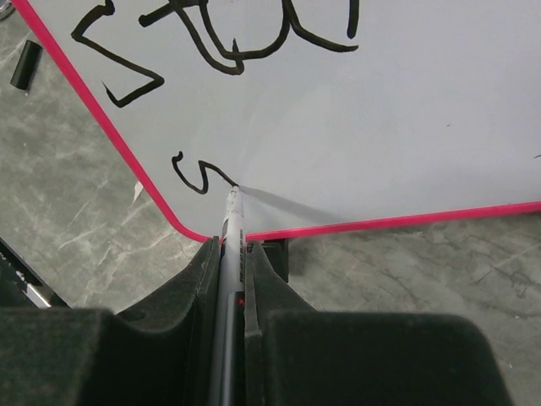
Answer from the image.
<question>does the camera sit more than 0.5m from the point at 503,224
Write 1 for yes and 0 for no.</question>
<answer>0</answer>
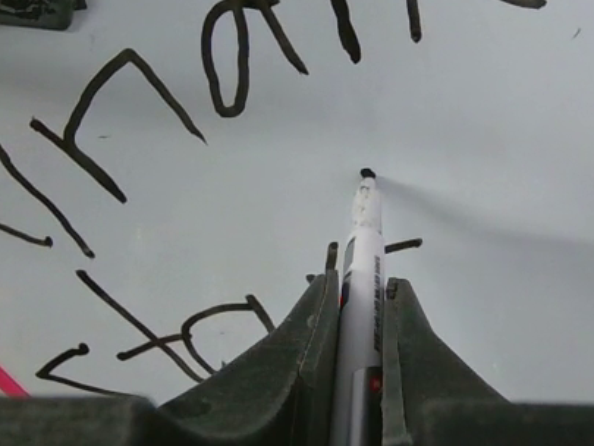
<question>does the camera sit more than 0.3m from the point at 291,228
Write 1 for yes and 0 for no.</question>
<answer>0</answer>
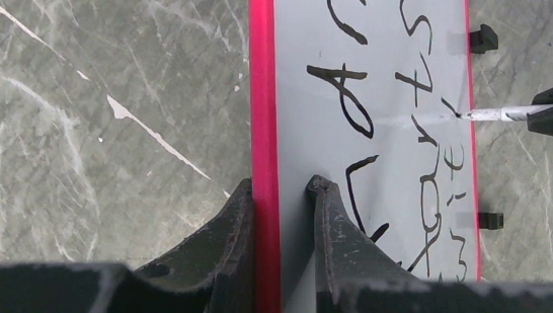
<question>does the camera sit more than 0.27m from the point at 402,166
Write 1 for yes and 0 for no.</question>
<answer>0</answer>
